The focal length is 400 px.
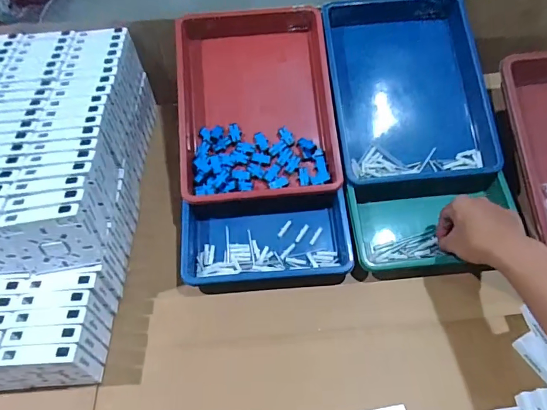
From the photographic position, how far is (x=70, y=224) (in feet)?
1.471

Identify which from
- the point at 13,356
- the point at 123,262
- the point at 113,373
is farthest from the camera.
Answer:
the point at 123,262

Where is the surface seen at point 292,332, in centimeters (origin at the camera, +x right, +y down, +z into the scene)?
(2.5, 16.9, 52.9)

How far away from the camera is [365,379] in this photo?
506mm

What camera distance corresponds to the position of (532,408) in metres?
0.423

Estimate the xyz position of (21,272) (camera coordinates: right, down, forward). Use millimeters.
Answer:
(-311, 83, 495)

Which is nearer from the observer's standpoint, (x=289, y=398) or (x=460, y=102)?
(x=289, y=398)

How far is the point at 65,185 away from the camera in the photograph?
1.535 ft

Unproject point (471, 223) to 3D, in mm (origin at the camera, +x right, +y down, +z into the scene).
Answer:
(236, 22, 476)

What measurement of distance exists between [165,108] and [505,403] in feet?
2.306

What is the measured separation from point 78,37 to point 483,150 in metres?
0.668

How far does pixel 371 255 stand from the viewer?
1.880ft

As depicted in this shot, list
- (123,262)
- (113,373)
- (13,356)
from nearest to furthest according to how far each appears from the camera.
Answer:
(13,356), (113,373), (123,262)

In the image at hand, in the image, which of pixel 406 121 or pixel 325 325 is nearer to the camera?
pixel 325 325

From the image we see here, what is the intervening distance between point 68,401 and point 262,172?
1.274ft

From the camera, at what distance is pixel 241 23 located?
0.682 metres

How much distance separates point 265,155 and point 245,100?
0.107 m

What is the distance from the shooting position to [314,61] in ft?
2.139

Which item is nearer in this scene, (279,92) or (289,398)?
(289,398)

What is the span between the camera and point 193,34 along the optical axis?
0.663 meters

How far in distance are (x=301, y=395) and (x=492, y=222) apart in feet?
1.016

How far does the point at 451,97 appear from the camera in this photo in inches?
25.21

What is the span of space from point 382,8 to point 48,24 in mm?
2435
